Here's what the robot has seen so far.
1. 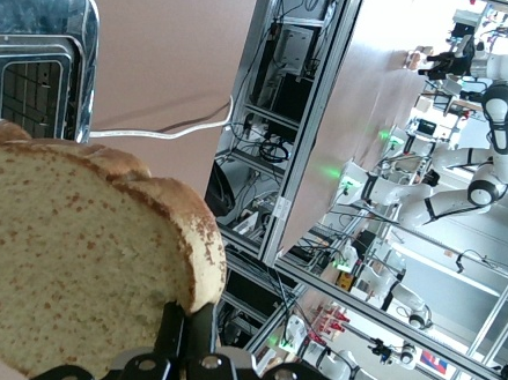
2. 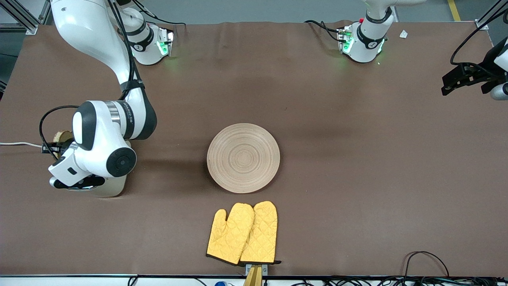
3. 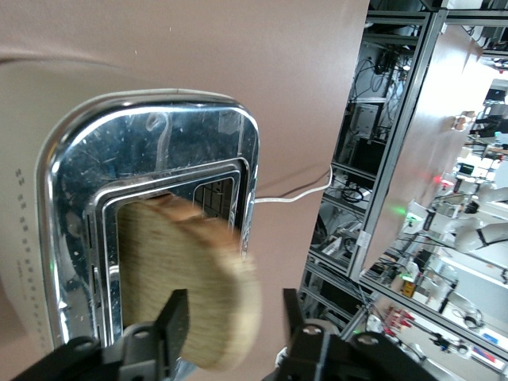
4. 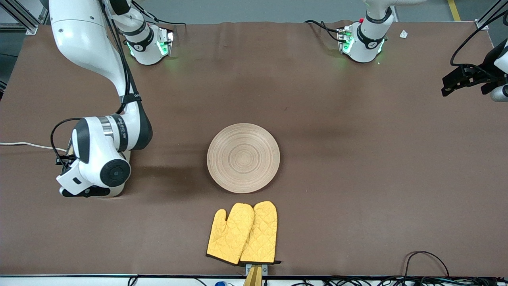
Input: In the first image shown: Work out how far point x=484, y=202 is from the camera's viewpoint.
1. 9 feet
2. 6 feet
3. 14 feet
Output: 2. 6 feet
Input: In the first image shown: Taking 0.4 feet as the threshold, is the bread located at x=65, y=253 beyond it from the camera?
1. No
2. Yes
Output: 2. Yes
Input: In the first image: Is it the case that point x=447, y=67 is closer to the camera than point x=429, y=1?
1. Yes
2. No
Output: 1. Yes
